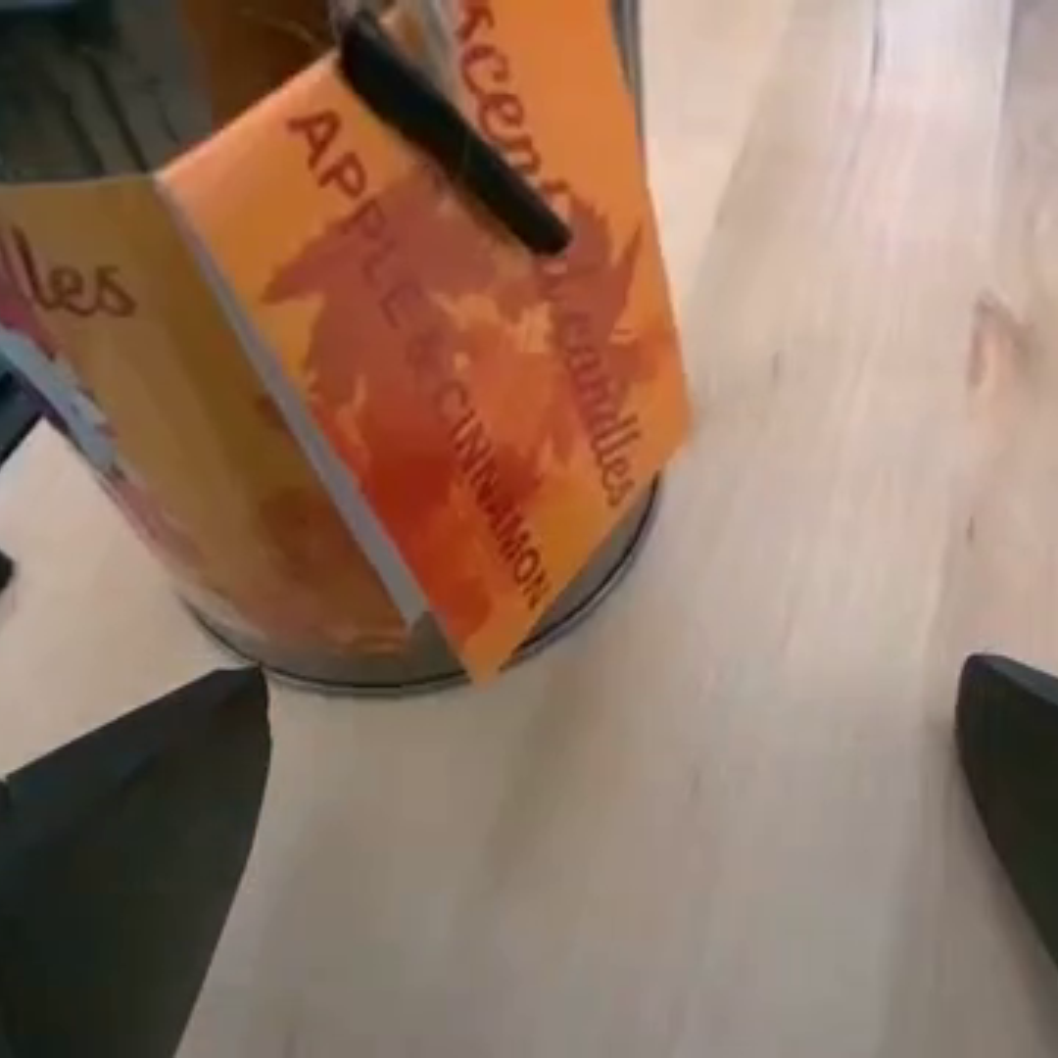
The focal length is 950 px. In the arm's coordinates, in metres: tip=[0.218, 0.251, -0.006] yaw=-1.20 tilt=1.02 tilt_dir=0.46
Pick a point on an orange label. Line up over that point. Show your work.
Orange label: at (451, 351)
Spot straight below the gripper: (624, 695)
Offset right in the picture ≈ -0.009 m
Offset up in the picture ≈ -0.001 m
Picture right, in the arm's axes = (cos(yaw), sin(yaw)) = (cos(-1.20), sin(-1.20)) = (0.362, -0.932)
Picture up, in the arm's axes = (-sin(yaw), cos(yaw)) = (0.932, 0.362)
Move = offset right · picture right + offset up · picture up = -0.009 · (0.362, -0.932) + (-0.001) · (0.932, 0.362) = (-0.004, 0.008) m
Target = tip + move = (0.218, 0.251) + (-0.004, 0.008) = (0.214, 0.259) m
Distance to move = √((-0.004)² + 0.008²) = 0.009 m
Already lined up (within 0.02 m)? 0.009 < 0.02, so yes
